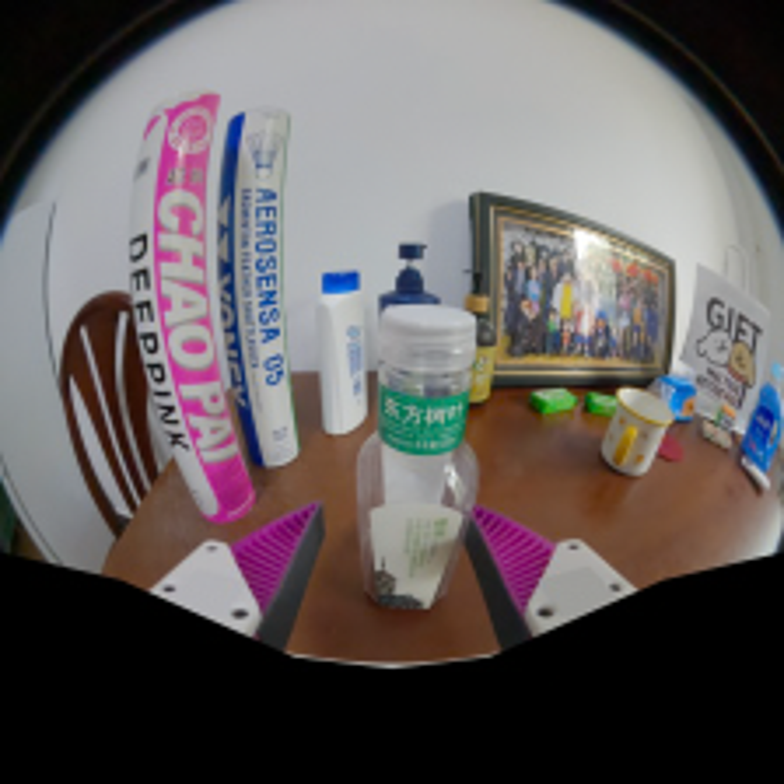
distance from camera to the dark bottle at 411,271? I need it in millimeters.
369 millimeters
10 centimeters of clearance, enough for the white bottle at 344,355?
yes
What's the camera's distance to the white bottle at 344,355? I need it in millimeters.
350 millimeters
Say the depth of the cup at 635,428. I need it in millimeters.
267 millimeters
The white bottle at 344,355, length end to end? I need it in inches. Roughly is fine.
8 inches
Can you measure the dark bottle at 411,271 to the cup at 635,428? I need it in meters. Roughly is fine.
0.34 meters
